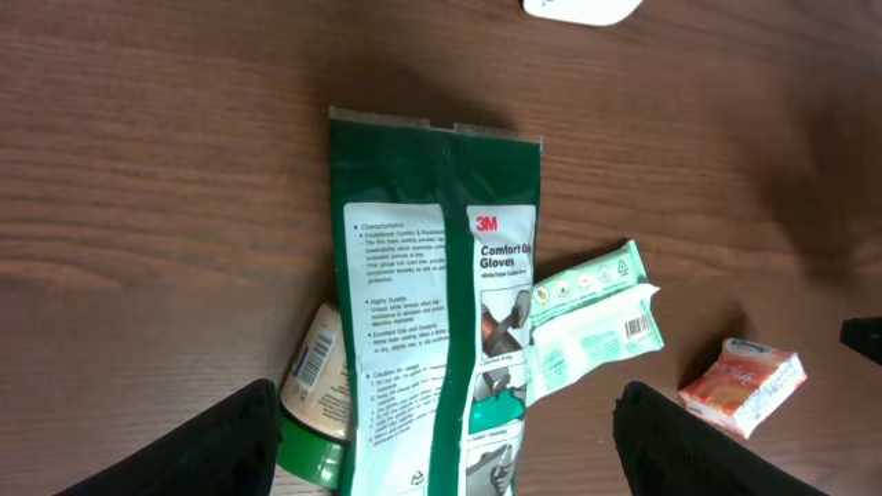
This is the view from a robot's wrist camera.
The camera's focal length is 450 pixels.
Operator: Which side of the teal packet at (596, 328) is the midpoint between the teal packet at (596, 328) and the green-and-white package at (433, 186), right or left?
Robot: left
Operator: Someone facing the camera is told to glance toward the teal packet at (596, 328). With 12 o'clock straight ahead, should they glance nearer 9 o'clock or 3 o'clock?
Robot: 9 o'clock
